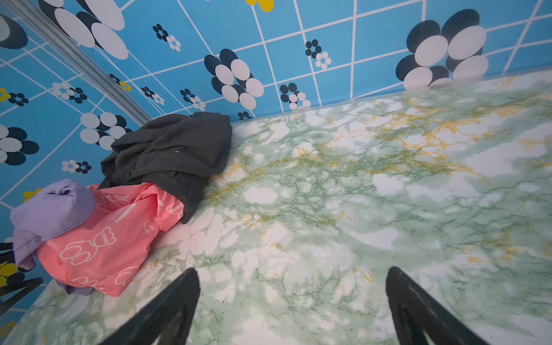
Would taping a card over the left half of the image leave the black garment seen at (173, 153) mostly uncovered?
no
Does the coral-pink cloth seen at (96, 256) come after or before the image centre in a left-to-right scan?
before
